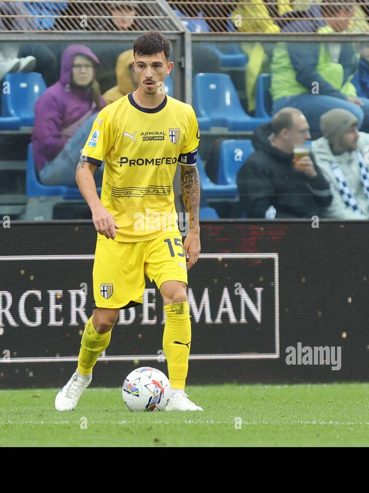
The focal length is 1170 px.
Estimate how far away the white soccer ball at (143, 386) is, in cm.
759.8
